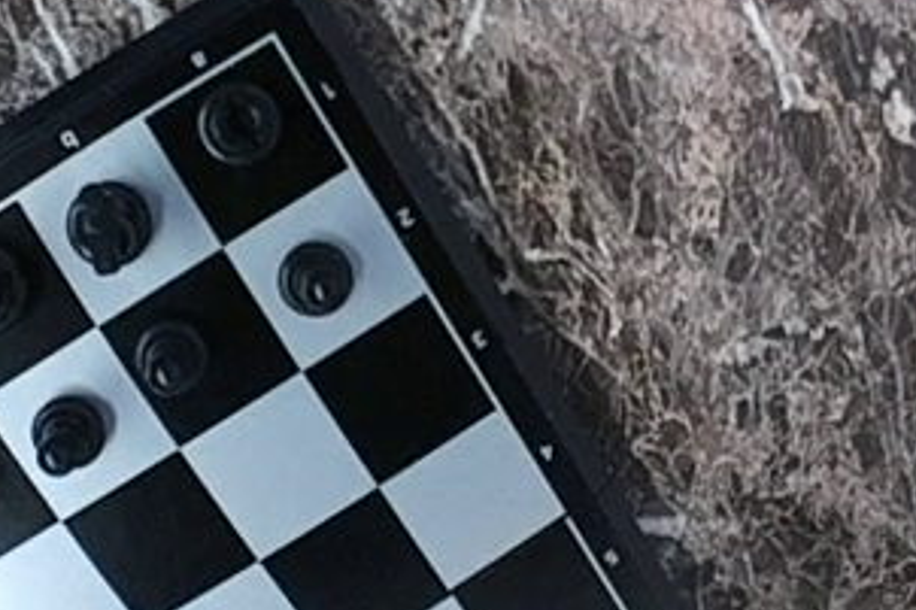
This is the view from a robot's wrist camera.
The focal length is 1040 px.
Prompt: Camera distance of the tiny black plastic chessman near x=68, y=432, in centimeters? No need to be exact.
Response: Estimated at 20 cm.

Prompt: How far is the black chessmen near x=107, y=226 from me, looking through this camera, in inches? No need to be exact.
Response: I'd say 8 in.

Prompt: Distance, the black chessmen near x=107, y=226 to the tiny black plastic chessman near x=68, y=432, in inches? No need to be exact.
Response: Roughly 2 in in a straight line.

